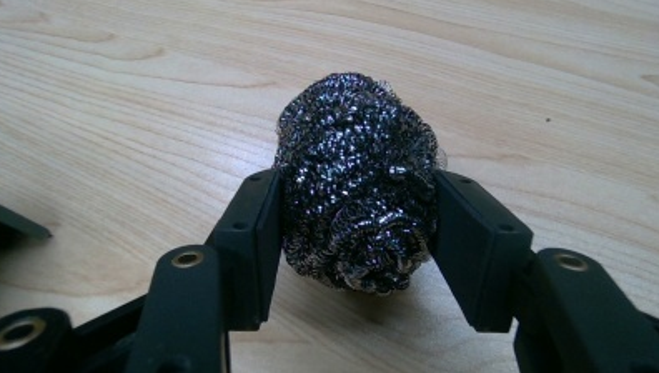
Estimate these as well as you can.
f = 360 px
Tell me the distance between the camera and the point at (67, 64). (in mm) 181 mm.
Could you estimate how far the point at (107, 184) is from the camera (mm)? 147 mm.
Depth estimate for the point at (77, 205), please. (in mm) 143 mm.
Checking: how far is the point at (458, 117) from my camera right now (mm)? 154 mm.
